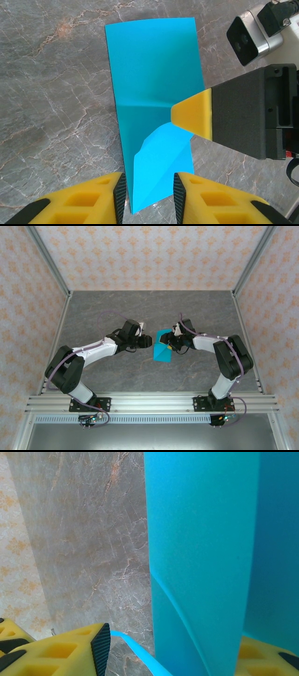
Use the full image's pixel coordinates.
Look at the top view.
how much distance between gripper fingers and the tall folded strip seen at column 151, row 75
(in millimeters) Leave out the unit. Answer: 122
